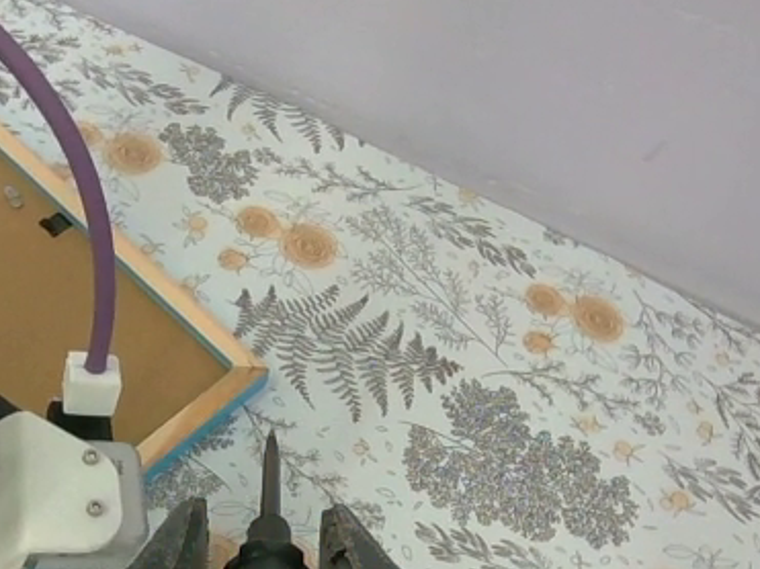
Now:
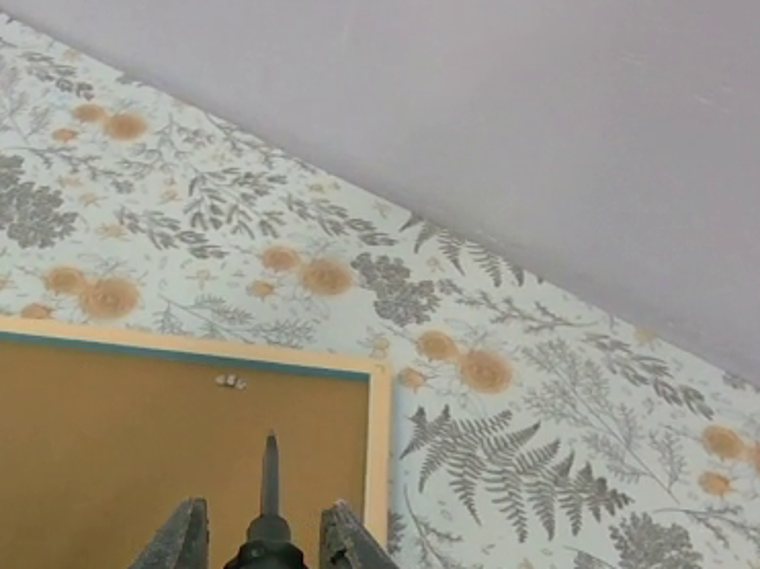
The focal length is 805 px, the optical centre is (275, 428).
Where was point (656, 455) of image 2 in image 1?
[483, 319]
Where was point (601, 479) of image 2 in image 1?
[430, 349]
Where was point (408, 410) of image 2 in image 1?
[232, 294]
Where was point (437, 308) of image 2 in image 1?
[255, 180]
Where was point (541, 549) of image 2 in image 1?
[376, 426]
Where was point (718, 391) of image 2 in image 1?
[539, 249]
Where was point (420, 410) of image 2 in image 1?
[245, 293]
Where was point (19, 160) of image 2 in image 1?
out of view
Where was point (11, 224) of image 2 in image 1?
out of view
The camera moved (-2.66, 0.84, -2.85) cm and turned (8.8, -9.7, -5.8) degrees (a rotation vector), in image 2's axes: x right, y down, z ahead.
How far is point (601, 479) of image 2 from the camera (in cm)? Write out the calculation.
Match in image 1: (430, 349)
Lens distortion: small
With the camera's turn undone = (430, 349) rotated by (-8.8, 9.7, 5.8) degrees = (578, 496)
Parallax in x = 578 - 601 = -23 px
Pixels from centre = 578 - 275 = 303 px
Depth = (focal length * move right - pixels from centre * move ahead) / parallax = (805 * (-2.66) - 303 * (-2.85)) / (-23) = (-2141.3 - (-863.55)) / (-23) = -1277.75 / (-23) = 55.6 cm
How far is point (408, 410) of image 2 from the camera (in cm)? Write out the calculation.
Match in image 1: (232, 294)
Lens distortion: small
With the camera's turn undone = (232, 294) rotated by (-8.8, 9.7, 5.8) degrees = (376, 422)
Parallax in x = 376 - 408 = -32 px
Pixels from centre = 376 - 275 = 101 px
Depth = (focal length * move right - pixels from centre * move ahead) / parallax = (805 * (-2.66) - 101 * (-2.85)) / (-32) = (-2141.3 - (-287.85)) / (-32) = -1853.45 / (-32) = 57.9 cm
